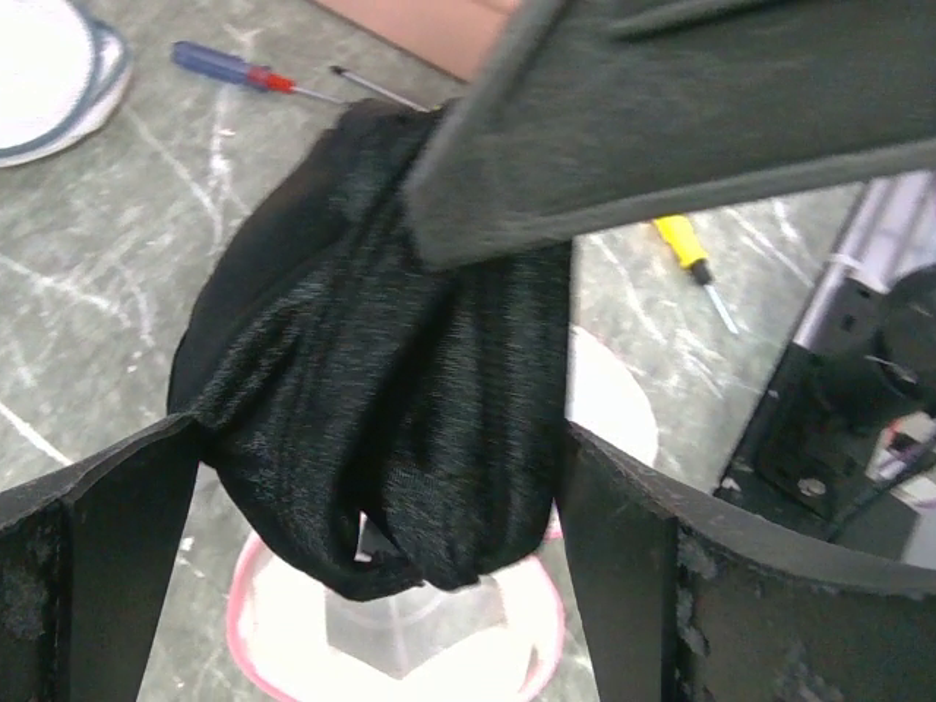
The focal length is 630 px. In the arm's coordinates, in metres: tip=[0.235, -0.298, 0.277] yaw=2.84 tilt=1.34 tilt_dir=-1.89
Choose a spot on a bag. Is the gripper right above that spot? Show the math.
Bag: pixel (370, 372)
Spot straight below the gripper: (371, 429)
Error right in the image ~ -0.004 m
Error up in the image ~ -0.008 m (measured in the arm's xy plane; from this camera angle, the point appears above the landing spot)
Image right, in the arm's axes = (cos(yaw), sin(yaw)) = (cos(2.84), sin(2.84)) = (-0.955, 0.297)
Image up, in the arm's axes = (-sin(yaw), cos(yaw)) = (-0.297, -0.955)
Move = error right * image right + error up * image up = -0.004 * (-0.955, 0.297) + (-0.008) * (-0.297, -0.955) = (0.006, 0.006) m
Goal = tip + move = (0.235, -0.298) + (0.006, 0.006) = (0.241, -0.292) m
Length of the move = sqrt(0.006**2 + 0.006**2) = 0.008 m
Lined up (within 0.02 m)? 0.008 < 0.02, so yes
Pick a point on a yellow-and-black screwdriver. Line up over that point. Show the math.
Yellow-and-black screwdriver: pixel (693, 256)
Spot straight below the gripper: (371, 429)
Error right in the image ~ 0.261 m
Error up in the image ~ 0.236 m
Image right, in the arm's axes = (cos(yaw), sin(yaw)) = (cos(2.84), sin(2.84)) = (-0.955, 0.297)
Image up, in the arm's axes = (-sin(yaw), cos(yaw)) = (-0.297, -0.955)
Move = error right * image right + error up * image up = 0.261 * (-0.955, 0.297) + 0.236 * (-0.297, -0.955) = (-0.319, -0.148) m
Goal = tip + move = (0.235, -0.298) + (-0.319, -0.148) = (-0.084, -0.446) m
Length of the move = sqrt((-0.319)**2 + (-0.148)**2) = 0.352 m
Lined up already (within 0.02 m)? 0.352 >= 0.02, so no
